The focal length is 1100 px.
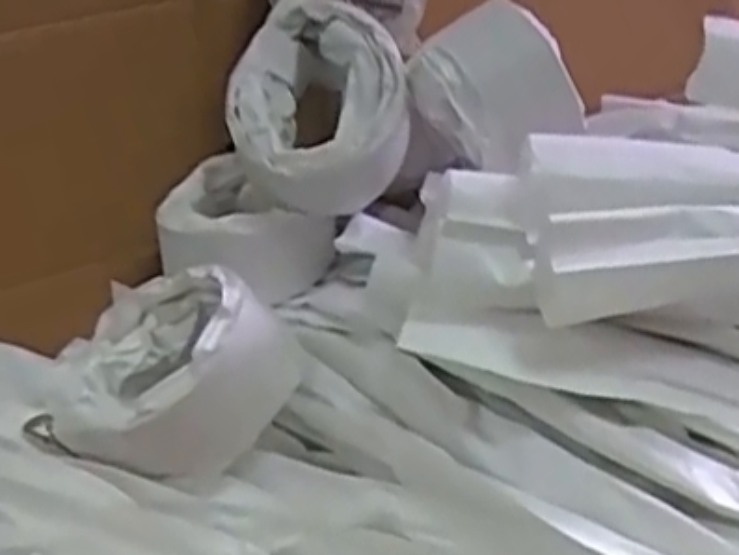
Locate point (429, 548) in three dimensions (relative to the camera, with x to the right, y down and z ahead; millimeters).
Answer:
(25, 112, 455)

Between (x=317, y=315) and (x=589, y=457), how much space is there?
0.530ft

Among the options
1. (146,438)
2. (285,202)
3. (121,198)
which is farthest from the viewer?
(121,198)

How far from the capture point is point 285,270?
55.7cm

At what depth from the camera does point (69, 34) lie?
60.3 centimetres

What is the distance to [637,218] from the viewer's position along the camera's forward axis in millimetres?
416

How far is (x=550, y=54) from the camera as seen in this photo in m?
0.490

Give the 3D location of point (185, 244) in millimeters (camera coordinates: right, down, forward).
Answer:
(-93, -16, 550)

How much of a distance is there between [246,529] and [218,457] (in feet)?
0.120

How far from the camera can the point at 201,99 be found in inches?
32.40

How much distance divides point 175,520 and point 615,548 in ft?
0.601

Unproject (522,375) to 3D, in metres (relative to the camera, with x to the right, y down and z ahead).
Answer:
(0.060, 0.038, 0.430)

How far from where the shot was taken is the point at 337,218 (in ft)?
1.789

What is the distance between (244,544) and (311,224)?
0.162m

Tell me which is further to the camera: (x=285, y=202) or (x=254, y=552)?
(x=285, y=202)

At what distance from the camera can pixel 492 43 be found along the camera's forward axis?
0.488 meters

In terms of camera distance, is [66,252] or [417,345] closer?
[417,345]

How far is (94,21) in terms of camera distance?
1.981 feet

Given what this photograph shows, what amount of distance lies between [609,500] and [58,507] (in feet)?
0.774

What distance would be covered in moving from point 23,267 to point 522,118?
2.398 ft

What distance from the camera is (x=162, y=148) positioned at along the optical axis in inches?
35.03

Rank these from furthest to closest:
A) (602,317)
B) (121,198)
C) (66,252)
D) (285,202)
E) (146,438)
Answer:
(66,252) → (121,198) → (285,202) → (146,438) → (602,317)

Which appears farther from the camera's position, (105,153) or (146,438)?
(105,153)
